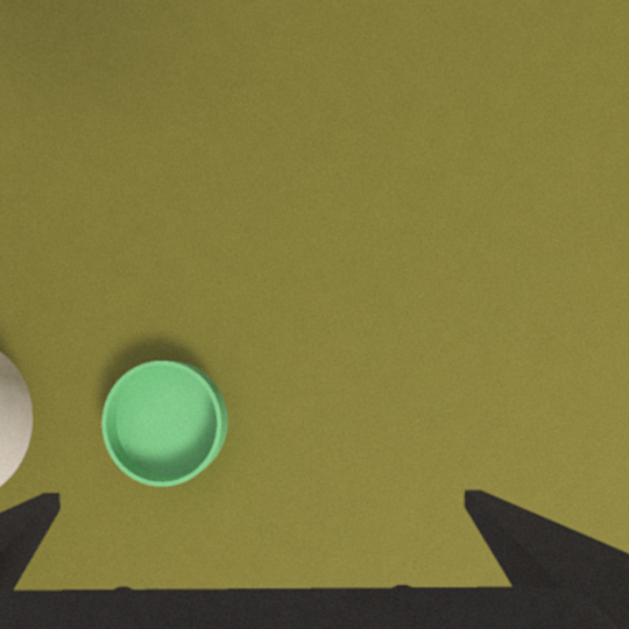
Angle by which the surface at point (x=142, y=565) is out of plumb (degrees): 90 degrees
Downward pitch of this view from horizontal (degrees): 84 degrees
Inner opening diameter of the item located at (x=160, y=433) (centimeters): 8.1 centimeters
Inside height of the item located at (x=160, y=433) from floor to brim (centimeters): 1.8 centimeters
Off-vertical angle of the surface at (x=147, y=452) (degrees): 90 degrees
